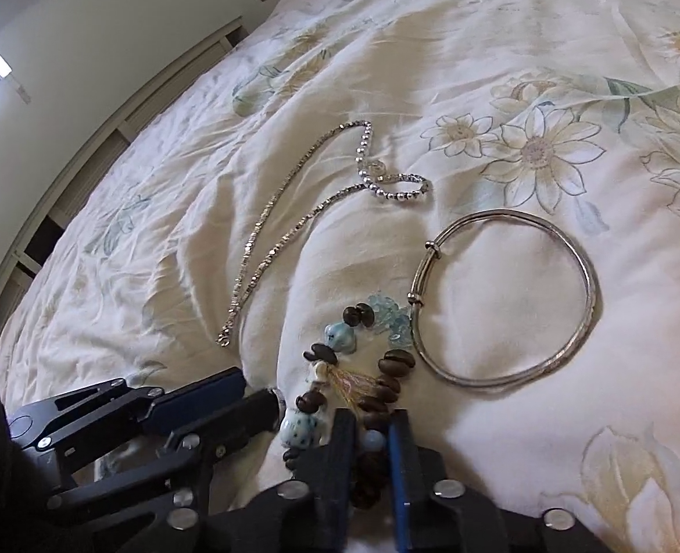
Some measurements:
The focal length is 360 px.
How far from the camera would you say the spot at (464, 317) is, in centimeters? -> It's 11.8 centimeters away.
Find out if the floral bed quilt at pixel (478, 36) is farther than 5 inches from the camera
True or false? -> true
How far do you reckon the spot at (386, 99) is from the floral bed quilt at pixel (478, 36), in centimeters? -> About 12.5 centimeters, straight-line.
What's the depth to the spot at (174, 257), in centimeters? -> Close to 18.9 centimeters.
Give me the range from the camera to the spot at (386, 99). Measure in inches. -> It's 8.2 inches away.
